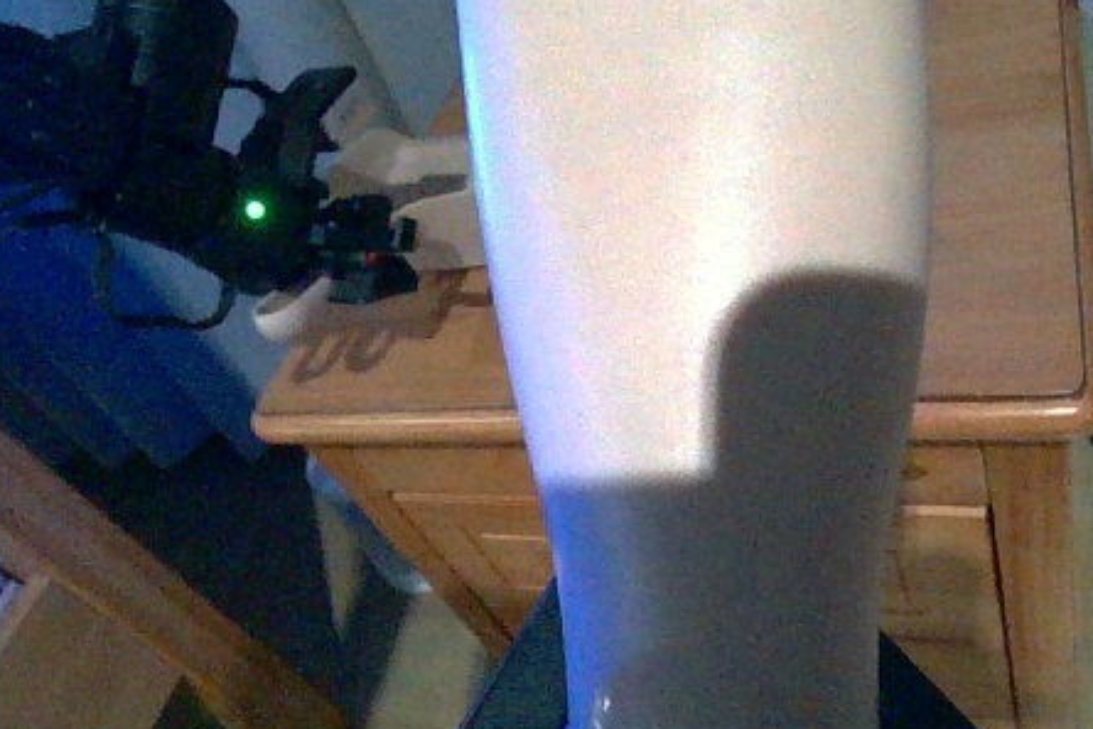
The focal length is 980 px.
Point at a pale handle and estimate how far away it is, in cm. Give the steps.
Location: (679, 133)
Edge pixels: (510, 363), (922, 328)
Size in the image = √((922 − 510)² + (363 − 328)²) = 413 px
Real size ≈ 3.1 cm
Depth = focal length × real size / size in the image = 980 × 3.1 / 413 = 7.4 cm
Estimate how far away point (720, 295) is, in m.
0.067
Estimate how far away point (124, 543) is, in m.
0.771
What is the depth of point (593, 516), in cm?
7.0
